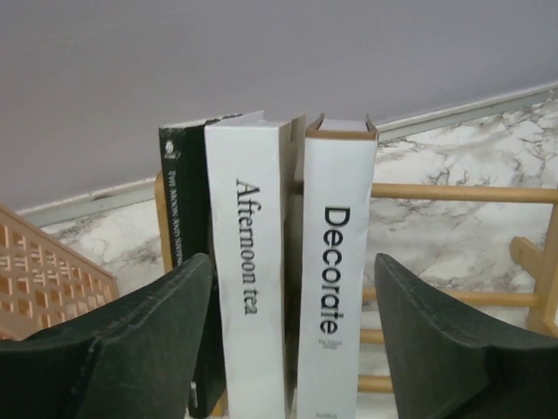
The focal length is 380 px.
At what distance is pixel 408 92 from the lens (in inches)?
21.08

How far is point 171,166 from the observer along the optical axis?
0.755 feet

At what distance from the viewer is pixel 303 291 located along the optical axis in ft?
0.767

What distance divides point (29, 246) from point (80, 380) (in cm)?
33.5

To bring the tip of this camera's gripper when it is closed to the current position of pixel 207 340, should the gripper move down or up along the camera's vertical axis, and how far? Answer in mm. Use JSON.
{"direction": "down", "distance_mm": 70}

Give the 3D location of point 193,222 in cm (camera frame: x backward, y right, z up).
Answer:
(-23.7, -5.2, -0.8)

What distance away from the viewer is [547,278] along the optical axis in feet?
1.195

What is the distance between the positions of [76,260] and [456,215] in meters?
0.457

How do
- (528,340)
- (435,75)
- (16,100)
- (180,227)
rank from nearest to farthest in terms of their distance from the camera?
(528,340)
(180,227)
(16,100)
(435,75)

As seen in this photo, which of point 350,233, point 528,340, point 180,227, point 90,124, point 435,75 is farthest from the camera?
point 435,75

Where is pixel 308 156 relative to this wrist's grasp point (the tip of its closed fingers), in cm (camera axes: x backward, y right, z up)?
(-5.8, 1.1, 4.9)

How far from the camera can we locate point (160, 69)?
0.419 metres

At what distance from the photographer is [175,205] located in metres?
0.236

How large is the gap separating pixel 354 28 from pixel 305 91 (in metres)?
0.099

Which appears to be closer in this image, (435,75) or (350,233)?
(350,233)

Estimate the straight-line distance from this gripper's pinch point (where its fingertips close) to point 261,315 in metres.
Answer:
0.112

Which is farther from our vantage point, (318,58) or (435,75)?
(435,75)

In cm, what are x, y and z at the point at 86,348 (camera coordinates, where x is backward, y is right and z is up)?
(-6.7, -3.3, -2.4)

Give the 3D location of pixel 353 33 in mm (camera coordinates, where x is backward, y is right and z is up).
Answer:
(-431, 86, 203)

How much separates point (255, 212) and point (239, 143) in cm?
4.1

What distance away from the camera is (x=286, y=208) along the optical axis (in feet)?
0.778

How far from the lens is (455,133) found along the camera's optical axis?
1.786ft

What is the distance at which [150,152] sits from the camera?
0.523 m

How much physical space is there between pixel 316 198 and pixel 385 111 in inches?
15.64

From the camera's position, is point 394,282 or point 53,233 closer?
point 394,282

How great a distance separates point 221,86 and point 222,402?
0.338 meters

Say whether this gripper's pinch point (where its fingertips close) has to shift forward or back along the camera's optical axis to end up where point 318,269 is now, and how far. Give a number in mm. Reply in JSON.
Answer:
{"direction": "forward", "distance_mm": 77}
